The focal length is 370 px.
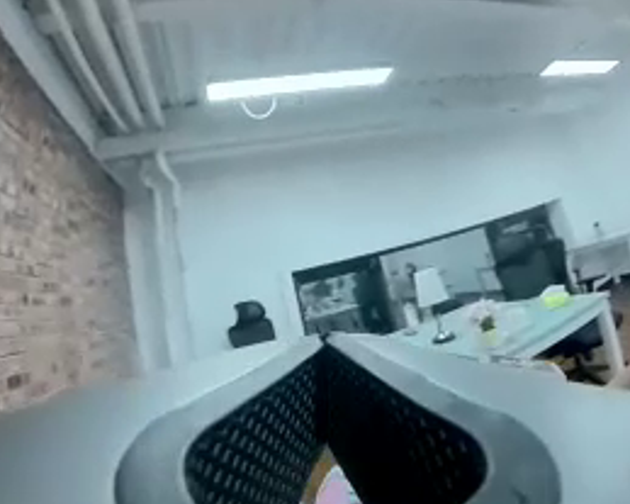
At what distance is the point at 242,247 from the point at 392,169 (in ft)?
5.672

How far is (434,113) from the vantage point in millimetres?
3220

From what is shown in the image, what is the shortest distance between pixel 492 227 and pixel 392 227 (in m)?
1.353

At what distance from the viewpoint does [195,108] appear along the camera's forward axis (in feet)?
9.907

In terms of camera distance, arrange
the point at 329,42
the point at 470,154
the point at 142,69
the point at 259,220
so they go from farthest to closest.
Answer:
the point at 470,154 → the point at 259,220 → the point at 329,42 → the point at 142,69

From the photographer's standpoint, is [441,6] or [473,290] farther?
[473,290]

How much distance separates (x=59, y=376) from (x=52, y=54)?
164.0cm

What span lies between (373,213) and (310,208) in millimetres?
644

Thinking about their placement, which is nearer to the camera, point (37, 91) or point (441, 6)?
point (37, 91)

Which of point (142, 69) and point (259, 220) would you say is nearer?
point (142, 69)

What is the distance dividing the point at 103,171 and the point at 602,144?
554.5 centimetres

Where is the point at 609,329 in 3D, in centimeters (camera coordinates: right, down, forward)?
(132.0, 43.5, 146.1)

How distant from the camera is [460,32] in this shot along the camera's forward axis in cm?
255.1

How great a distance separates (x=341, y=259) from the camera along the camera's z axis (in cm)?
350.8

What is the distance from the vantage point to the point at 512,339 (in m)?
1.510

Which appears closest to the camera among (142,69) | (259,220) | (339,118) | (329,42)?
(142,69)

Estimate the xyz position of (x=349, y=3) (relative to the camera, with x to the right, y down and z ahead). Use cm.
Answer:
(19.3, -141.3, 177.7)

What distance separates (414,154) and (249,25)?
2.331 m

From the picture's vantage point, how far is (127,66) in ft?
6.547

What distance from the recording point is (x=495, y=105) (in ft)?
11.253

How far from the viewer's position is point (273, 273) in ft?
10.936

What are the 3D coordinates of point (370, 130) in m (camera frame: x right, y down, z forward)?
(0.504, -1.075, 3.130)

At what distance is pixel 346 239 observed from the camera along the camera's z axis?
354.4cm
